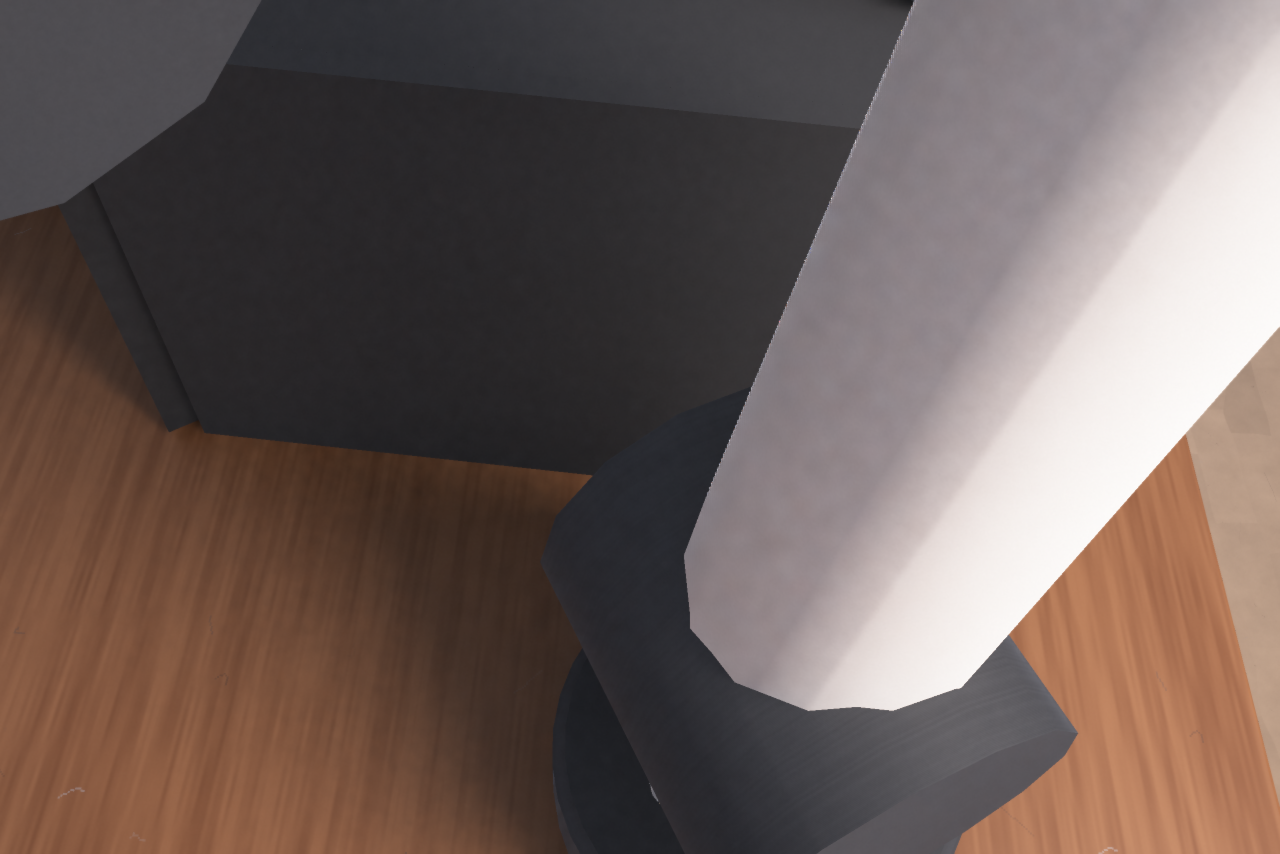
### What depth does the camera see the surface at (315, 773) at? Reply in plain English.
The surface at (315, 773) sits 40.5 centimeters from the camera.

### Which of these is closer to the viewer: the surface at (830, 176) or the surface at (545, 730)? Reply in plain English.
When the surface at (830, 176) and the surface at (545, 730) are compared by distance to the camera, the closer is the surface at (830, 176).

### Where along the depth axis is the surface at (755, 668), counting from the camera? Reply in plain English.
The surface at (755, 668) has a depth from the camera of 27.3 centimeters.

